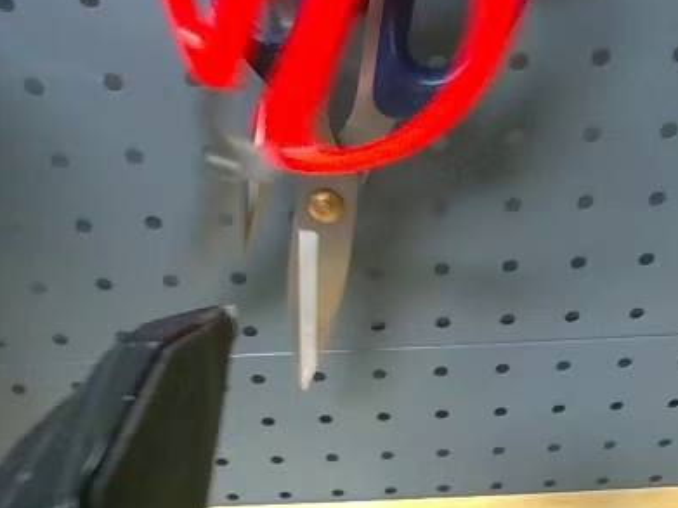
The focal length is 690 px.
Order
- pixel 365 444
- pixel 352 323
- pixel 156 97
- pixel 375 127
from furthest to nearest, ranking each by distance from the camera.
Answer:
1. pixel 365 444
2. pixel 352 323
3. pixel 156 97
4. pixel 375 127

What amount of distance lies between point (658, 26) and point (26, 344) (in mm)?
251

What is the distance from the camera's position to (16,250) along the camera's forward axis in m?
0.251

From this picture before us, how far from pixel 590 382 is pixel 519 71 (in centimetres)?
13.4

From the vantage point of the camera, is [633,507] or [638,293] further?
[633,507]

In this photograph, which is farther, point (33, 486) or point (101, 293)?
point (101, 293)

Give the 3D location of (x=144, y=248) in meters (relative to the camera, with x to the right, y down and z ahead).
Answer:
(-0.067, -0.002, 0.245)

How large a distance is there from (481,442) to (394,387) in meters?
0.050

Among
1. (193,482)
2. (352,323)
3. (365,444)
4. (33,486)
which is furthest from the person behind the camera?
(365,444)

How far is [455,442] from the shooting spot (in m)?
0.290

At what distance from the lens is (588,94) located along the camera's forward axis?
0.198 metres

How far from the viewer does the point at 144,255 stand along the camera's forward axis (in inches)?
9.71

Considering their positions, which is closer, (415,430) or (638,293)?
(638,293)

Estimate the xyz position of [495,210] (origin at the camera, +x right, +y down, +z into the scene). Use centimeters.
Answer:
(5.2, -1.4, 22.4)

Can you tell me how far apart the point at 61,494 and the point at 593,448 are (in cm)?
26.8

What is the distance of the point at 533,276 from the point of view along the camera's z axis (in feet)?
0.778

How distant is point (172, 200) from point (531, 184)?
118 mm

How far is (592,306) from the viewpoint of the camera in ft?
0.794

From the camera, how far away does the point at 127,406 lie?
0.238 ft

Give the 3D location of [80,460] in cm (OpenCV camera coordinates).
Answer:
(-2.4, 2.0, 6.7)

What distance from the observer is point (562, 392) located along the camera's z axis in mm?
268

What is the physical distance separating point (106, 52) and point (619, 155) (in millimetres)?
158

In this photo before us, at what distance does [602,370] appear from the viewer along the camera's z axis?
0.259 metres
